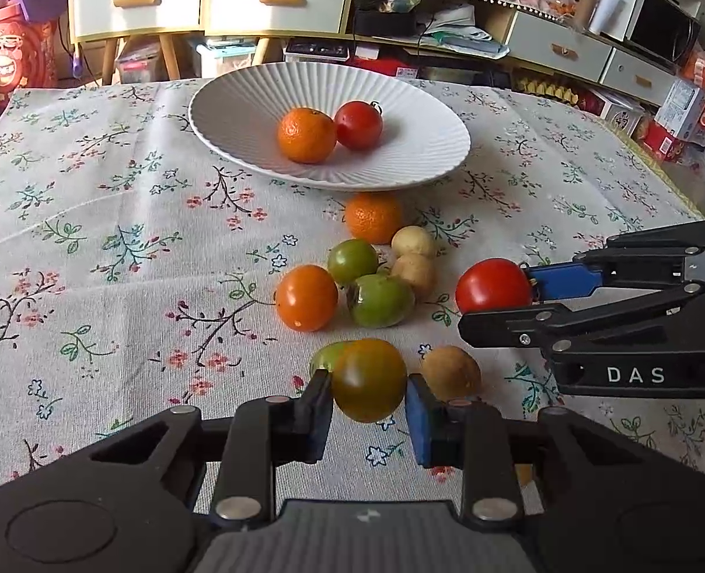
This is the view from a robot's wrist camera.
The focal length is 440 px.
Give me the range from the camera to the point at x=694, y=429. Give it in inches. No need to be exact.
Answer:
8 inches or so.
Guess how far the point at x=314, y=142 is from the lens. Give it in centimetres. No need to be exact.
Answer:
About 29 centimetres.
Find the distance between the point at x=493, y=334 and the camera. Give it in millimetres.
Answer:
188 millimetres or so.
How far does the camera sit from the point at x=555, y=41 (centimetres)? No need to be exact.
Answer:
120 centimetres, roughly.
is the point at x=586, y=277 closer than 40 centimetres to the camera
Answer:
Yes.
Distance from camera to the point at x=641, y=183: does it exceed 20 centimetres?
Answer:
Yes.
